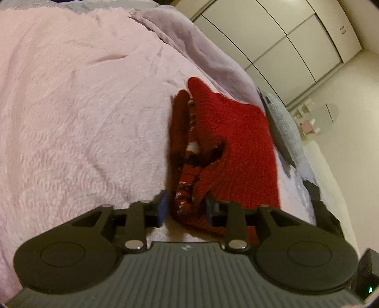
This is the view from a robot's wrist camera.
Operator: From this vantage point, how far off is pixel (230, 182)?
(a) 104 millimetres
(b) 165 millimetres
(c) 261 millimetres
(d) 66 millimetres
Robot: b
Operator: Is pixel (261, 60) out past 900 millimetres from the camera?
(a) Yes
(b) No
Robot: a
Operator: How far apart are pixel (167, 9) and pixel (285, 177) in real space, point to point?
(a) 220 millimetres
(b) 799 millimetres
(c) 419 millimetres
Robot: b
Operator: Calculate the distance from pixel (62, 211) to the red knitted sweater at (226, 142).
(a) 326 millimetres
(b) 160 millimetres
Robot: b
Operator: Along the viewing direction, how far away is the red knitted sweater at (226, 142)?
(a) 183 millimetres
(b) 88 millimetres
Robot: a
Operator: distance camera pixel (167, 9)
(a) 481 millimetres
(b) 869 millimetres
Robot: a
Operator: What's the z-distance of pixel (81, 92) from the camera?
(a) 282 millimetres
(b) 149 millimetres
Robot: b
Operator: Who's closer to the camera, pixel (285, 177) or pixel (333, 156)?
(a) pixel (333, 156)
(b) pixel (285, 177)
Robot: b
